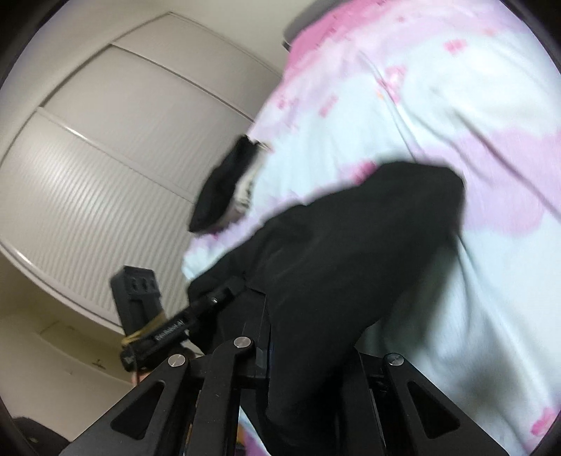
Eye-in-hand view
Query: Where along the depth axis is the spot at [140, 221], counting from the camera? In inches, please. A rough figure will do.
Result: I'd estimate 41 inches.
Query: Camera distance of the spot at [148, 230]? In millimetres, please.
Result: I'd estimate 1065 millimetres.
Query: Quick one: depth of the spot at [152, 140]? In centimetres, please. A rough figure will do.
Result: The depth is 111 centimetres.
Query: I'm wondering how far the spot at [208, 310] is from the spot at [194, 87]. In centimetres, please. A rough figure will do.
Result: I'd say 185 centimetres.
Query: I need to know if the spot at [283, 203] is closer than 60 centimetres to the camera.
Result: Yes
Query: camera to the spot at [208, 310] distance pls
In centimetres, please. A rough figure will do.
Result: Depth: 19 centimetres.
